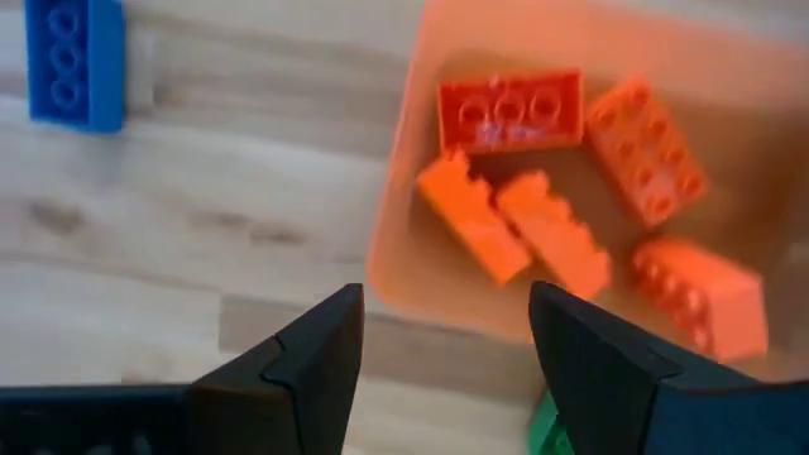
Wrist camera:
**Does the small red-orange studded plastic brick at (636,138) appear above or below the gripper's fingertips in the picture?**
above

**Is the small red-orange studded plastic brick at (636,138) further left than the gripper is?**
no

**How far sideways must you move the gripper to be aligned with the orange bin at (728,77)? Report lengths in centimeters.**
14.1 right

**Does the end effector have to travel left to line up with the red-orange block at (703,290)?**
no

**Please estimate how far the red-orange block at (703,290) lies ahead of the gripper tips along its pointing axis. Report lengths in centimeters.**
4.9

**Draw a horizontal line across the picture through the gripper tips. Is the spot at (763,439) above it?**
no

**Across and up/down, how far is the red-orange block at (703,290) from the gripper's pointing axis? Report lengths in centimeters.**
10.6 right; 2.5 down

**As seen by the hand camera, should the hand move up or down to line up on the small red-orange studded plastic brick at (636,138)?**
up

